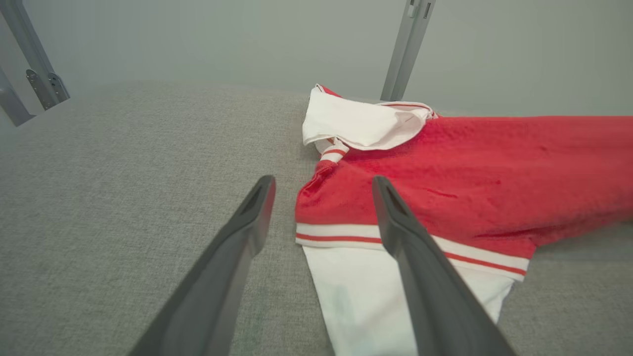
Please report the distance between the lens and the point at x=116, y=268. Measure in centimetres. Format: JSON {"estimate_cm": 14.4}
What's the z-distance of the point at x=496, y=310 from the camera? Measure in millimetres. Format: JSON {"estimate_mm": 147}
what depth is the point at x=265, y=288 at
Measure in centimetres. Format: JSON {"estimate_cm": 14.7}
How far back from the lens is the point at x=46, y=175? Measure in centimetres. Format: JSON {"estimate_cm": 19.2}
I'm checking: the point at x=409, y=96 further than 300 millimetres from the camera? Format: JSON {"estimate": true}
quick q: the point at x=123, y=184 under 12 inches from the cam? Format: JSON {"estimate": true}
